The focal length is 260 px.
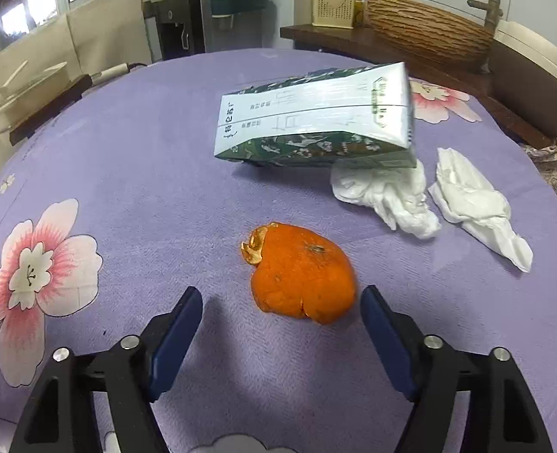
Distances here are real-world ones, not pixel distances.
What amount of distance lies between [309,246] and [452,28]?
2.043 feet

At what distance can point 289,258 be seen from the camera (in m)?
0.119

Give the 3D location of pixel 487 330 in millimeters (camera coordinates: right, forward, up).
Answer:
(121, 108, -61)

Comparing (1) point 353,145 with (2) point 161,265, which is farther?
(2) point 161,265

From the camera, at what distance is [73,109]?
0.305 metres

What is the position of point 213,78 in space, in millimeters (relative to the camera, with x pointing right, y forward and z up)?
(-83, 286, 187)

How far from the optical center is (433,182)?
17.3 centimetres

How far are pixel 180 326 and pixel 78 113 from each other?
399mm

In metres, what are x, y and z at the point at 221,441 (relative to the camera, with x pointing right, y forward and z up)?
(-0.026, 0.088, -0.099)

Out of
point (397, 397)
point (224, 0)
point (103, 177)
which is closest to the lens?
point (397, 397)

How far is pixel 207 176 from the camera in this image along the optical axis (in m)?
0.186

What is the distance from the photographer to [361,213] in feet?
0.532

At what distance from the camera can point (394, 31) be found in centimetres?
46.0

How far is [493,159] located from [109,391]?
0.998 ft

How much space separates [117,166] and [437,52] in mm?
664

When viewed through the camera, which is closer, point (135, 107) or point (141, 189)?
point (141, 189)

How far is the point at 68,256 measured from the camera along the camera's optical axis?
0.147m

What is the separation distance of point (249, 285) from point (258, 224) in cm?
4.0

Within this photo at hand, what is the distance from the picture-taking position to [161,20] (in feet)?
2.204

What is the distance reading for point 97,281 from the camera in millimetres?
137

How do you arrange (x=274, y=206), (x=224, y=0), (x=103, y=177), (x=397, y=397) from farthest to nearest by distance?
(x=224, y=0) → (x=103, y=177) → (x=274, y=206) → (x=397, y=397)

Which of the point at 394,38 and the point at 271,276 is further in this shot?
the point at 394,38

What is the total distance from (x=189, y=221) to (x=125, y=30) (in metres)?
1.047
